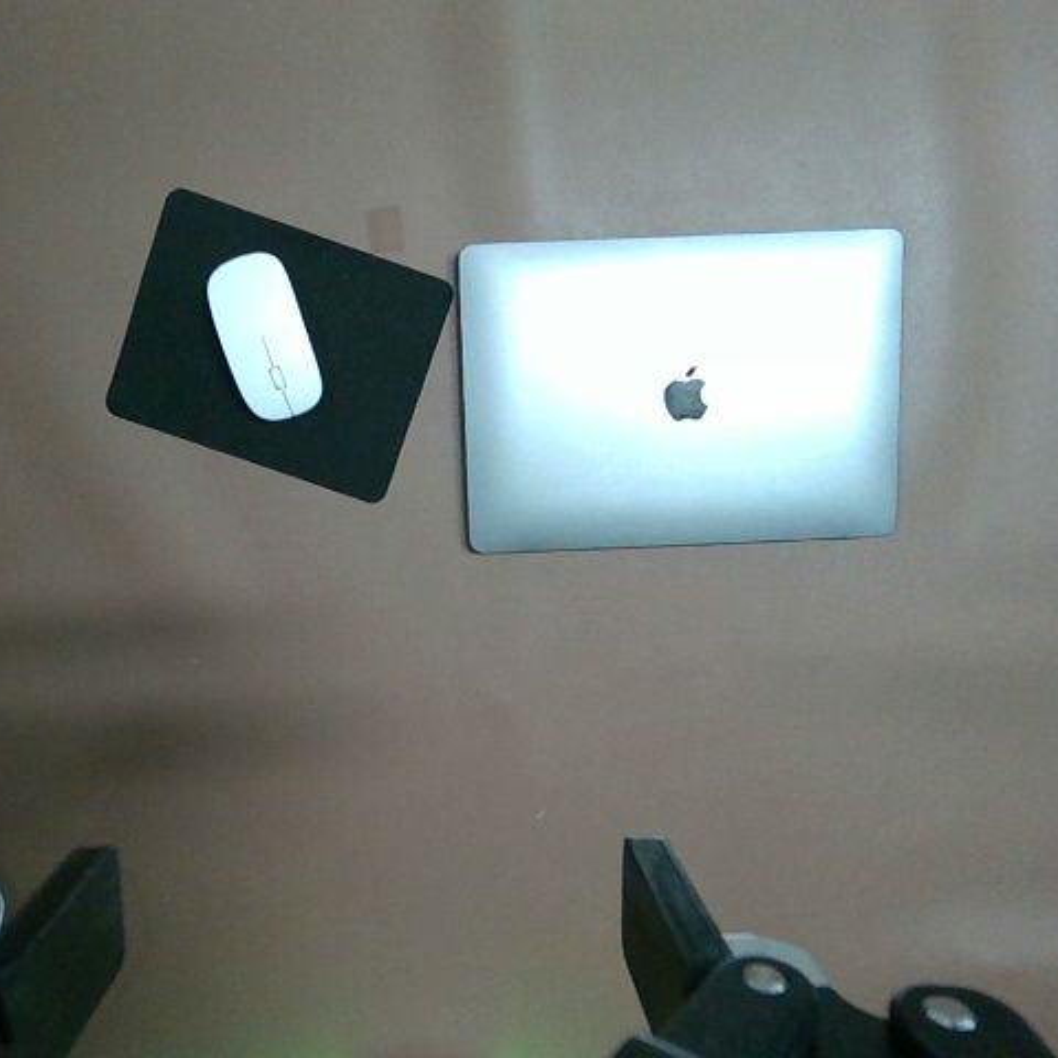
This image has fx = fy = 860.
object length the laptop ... 30.2 cm.
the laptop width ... 20.8 cm.
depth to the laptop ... 58.8 cm.
